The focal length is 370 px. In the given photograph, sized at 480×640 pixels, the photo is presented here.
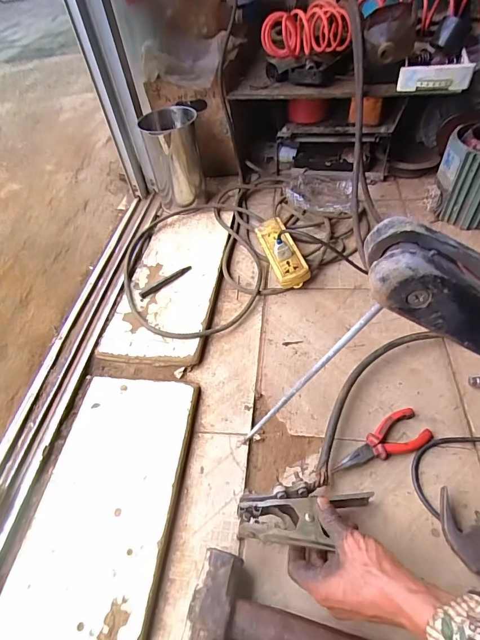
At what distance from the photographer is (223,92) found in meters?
0.83

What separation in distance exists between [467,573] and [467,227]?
0.62 metres

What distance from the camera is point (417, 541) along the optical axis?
426mm

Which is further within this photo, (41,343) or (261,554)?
(41,343)

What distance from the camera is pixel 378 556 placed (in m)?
0.35

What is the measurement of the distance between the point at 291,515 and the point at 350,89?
31.48 inches

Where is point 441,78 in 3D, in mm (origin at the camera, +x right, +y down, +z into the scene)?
(379, -454, 688)

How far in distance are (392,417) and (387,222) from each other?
0.41 metres

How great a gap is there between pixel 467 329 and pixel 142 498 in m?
0.45

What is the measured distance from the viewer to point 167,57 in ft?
2.83

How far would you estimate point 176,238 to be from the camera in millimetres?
844

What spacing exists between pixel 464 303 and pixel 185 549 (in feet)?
1.44

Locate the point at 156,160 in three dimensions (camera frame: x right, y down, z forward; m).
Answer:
(-0.190, -0.362, 0.834)

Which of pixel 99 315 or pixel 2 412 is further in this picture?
pixel 99 315

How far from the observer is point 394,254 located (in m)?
0.16

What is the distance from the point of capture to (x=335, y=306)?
2.181 feet

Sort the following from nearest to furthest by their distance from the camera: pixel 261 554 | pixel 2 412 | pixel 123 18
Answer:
1. pixel 261 554
2. pixel 2 412
3. pixel 123 18

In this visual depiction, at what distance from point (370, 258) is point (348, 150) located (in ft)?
2.89

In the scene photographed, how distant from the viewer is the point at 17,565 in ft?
1.46

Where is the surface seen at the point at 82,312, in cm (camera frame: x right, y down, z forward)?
(-30.1, -1.3, 70.2)

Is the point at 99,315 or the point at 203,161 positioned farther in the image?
the point at 203,161

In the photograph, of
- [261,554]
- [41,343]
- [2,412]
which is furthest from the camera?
[41,343]

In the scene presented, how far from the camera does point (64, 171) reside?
1001 mm
